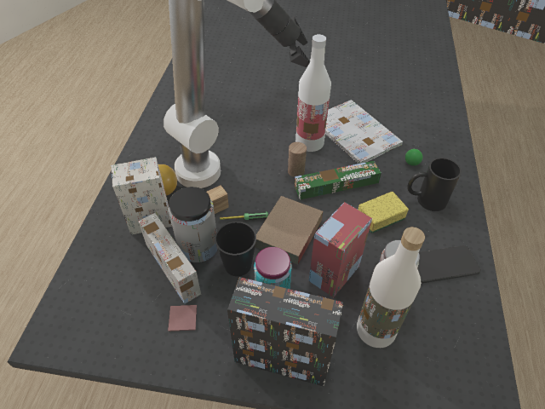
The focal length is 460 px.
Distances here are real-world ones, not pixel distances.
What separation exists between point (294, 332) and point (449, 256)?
0.465m

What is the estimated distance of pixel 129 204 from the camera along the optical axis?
955 millimetres

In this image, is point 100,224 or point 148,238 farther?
point 100,224

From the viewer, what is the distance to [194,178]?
1.095 m

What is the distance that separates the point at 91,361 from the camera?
842 millimetres

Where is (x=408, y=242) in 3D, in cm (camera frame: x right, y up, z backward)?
(19.3, -5.4, -65.2)

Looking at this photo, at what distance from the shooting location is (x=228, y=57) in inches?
58.90

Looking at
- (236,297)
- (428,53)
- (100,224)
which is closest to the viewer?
(236,297)

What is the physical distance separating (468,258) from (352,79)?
2.254 feet

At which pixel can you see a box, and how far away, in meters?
[283,330], 0.690 meters

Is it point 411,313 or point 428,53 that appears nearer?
point 411,313

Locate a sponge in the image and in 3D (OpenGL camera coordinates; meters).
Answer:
[384,211], at (0.251, -0.016, -1.030)

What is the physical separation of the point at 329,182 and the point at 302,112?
0.187 metres

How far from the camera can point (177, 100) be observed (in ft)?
3.175

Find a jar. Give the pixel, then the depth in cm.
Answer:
[273,267], 84.6 cm

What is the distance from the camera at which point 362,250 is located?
0.922 meters

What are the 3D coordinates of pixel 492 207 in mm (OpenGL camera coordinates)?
(1072, -15, -2242)

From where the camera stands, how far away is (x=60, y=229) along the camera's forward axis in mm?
2135

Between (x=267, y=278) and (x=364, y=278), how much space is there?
0.233m

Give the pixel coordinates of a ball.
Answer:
(413, 157)

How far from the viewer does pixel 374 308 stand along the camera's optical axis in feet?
2.542
